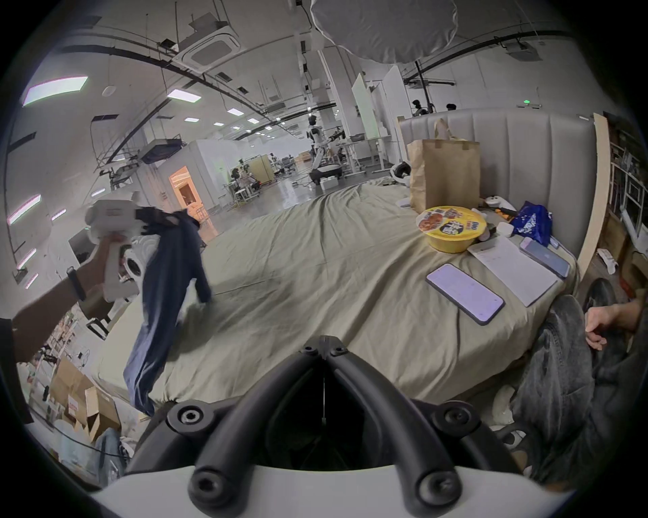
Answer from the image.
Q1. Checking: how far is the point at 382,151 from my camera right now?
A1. 4.04 m.

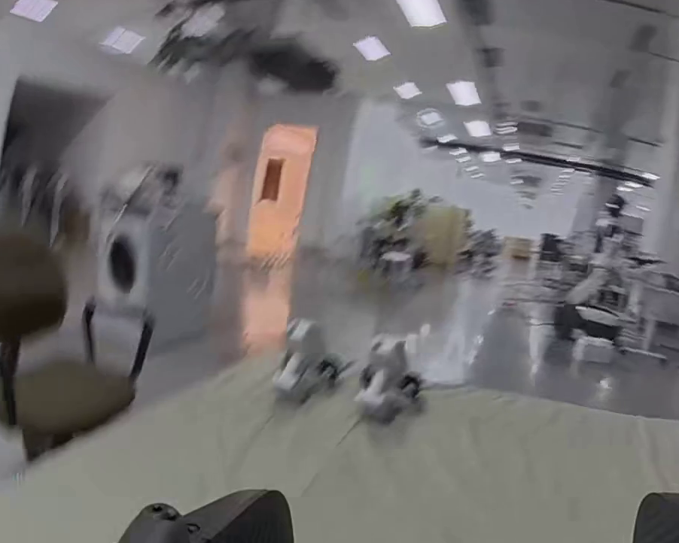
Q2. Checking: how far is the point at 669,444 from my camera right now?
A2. 0.80 m.

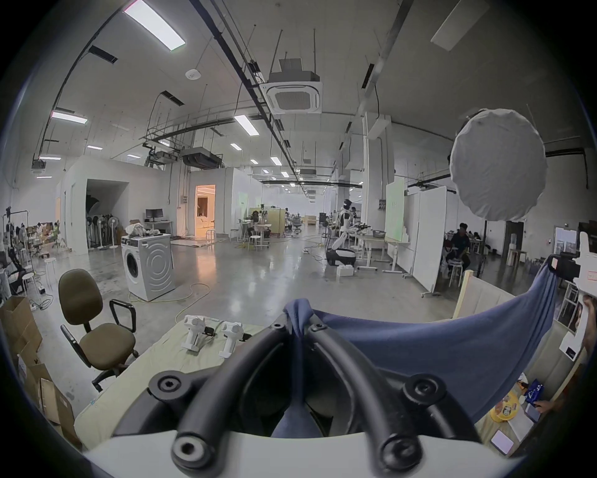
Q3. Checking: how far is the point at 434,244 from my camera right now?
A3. 2.38 m.

